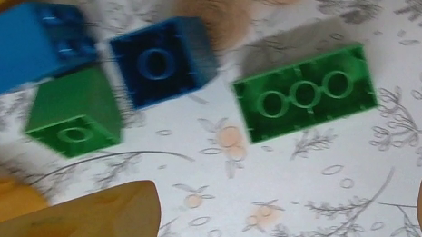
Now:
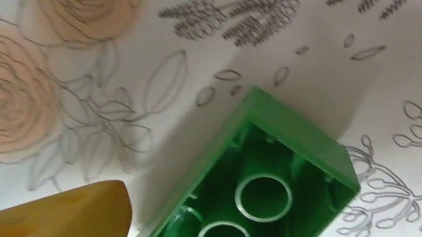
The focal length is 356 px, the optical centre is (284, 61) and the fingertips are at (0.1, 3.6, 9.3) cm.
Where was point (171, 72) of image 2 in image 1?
[308, 28]
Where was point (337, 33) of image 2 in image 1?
[396, 28]
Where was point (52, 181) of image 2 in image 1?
[225, 72]
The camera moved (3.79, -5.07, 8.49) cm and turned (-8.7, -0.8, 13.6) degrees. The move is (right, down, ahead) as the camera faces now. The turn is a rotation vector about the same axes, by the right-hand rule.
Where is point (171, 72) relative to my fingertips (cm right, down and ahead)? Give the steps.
Same point in image 1: (308, 28)
Lens distortion: small
Corrected for the turn = (308, 28) rotated by (8.7, 0.8, -13.6) degrees = (298, -33)
Parallax in x = 298 − 171 = 127 px
Pixels from centre = 298 − 284 = 14 px
Depth = (focal length × move right − pixels from centre × move ahead) / parallax = (356 × 3.79 − 14 × 8.49) / 127 = (1349.24 − 118.86) / 127 = 1230.38 / 127 = 9.7 cm
Right of the camera = (x − centre x) × depth / focal length = (171 − 284) × 9.7 / 356 = -3.1 cm
Down from the camera = (y − centre y) × depth / focal length = (72 − 61) × 9.7 / 356 = 0.3 cm
Offset = (right, down, depth) − fingertips = (-3.1, 0.3, 9.7) − (0.1, 3.6, 9.3) = (-3.2, -3.3, 0.4) cm
Between the fingers? no
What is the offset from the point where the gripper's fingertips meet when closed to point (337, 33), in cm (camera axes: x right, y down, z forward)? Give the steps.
Same point in image 1: (396, 28)
Lens distortion: small
Corrected for the turn = (396, 28) rotated by (8.7, 0.8, -13.6) degrees = (387, -55)
Parallax in y = -55 − 33 = -88 px
Pixels from centre = -55 − 61 = -116 px
Depth = (focal length × move down − pixels from centre × move ahead) / parallax = (356 × (-5.07) − (-116) × 8.49) / (-88) = (-1804.92 − (-984.84)) / (-88) = -820.08 / (-88) = 9.3 cm
Right of the camera = (x − centre x) × depth / focal length = (337 − 284) × 9.3 / 356 = 1.4 cm
Down from the camera = (y − centre y) × depth / focal length = (33 − 61) × 9.3 / 356 = -0.7 cm
Offset = (right, down, depth) − fingertips = (1.4, -0.7, 9.3) − (0.1, 3.6, 9.3) = (1.3, -4.3, 0.0) cm
Between the fingers? no
